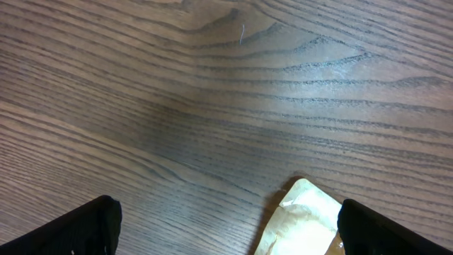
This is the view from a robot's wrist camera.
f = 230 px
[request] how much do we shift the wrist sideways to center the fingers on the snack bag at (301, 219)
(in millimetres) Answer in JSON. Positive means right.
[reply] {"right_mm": 55}
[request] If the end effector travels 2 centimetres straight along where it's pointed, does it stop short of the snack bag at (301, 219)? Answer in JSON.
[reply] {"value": true}
